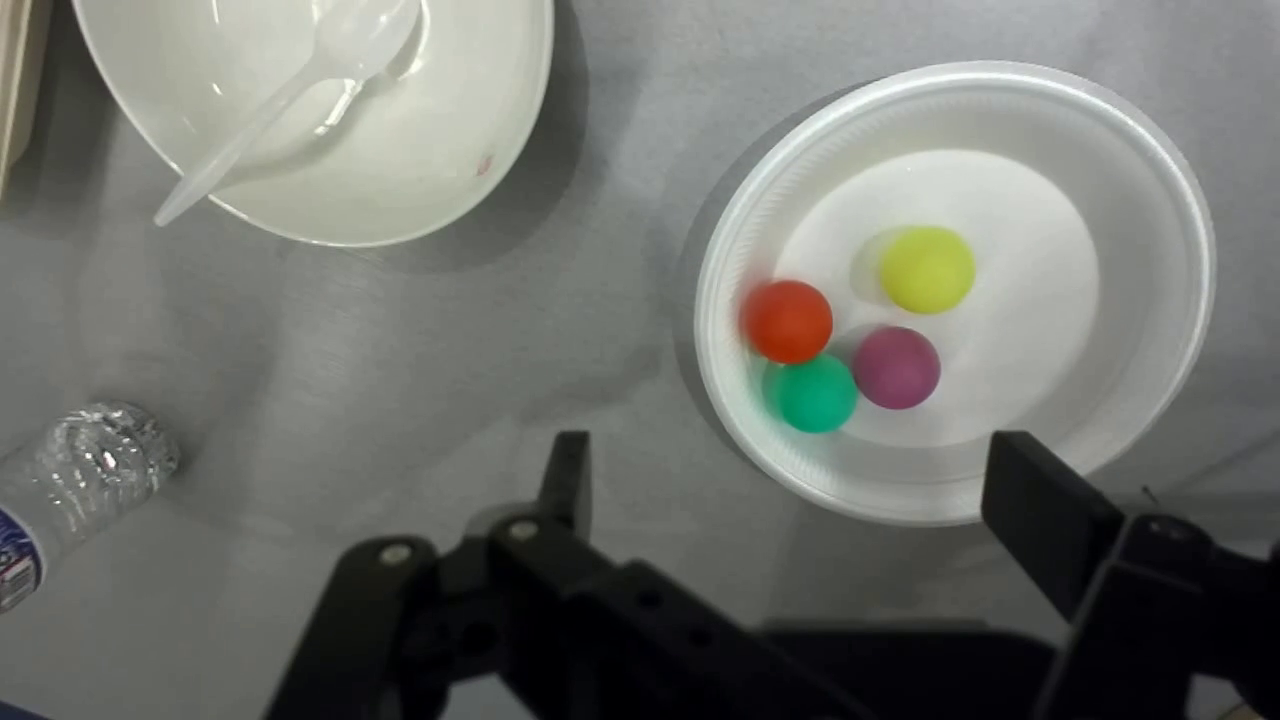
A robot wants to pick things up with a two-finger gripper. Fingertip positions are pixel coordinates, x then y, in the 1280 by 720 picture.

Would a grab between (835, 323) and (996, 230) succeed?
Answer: No

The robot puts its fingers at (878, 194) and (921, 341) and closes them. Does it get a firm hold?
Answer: No

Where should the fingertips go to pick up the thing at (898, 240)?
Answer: [[841, 252], [1002, 271]]

